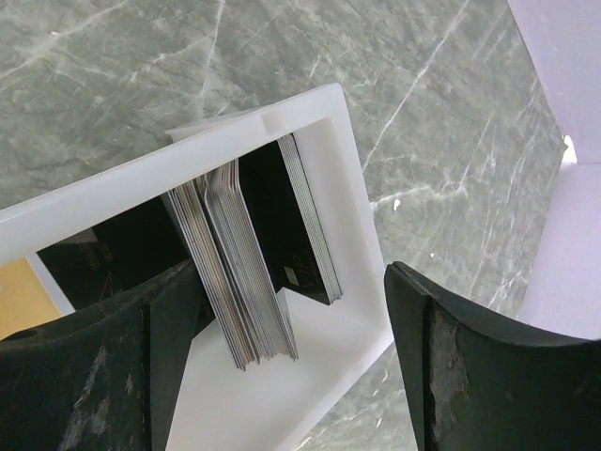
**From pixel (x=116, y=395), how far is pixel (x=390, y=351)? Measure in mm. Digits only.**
269

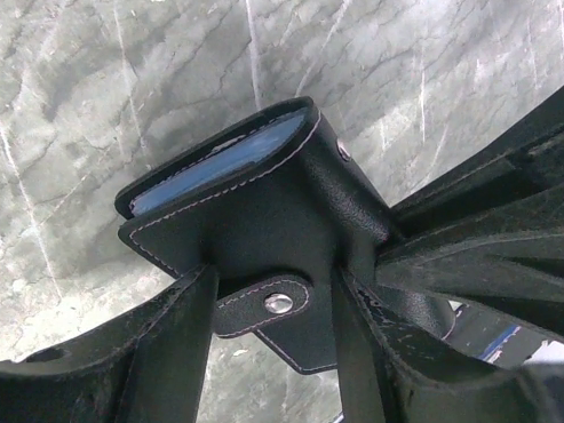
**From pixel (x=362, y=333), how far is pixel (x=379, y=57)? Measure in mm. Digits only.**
119

